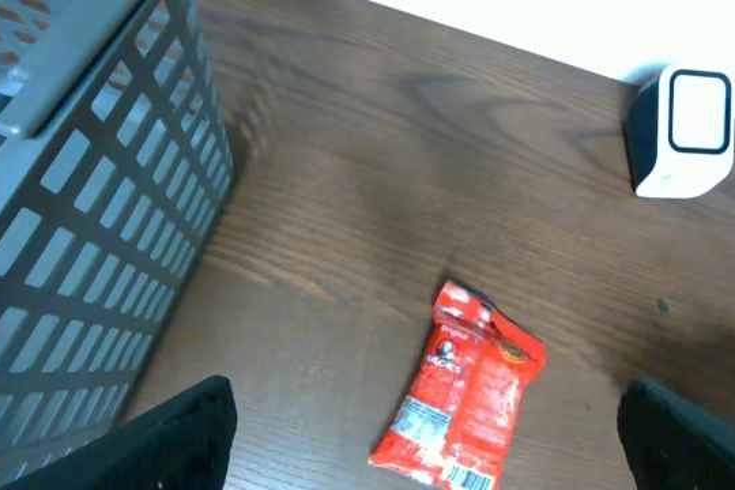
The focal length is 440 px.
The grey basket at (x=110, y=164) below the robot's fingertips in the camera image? no
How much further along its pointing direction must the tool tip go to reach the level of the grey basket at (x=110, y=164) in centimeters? 12.6
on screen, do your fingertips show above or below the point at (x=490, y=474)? above
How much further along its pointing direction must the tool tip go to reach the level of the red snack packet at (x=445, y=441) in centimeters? 18.2
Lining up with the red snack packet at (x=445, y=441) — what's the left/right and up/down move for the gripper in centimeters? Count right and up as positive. [1.8, -23.0]
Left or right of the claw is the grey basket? left
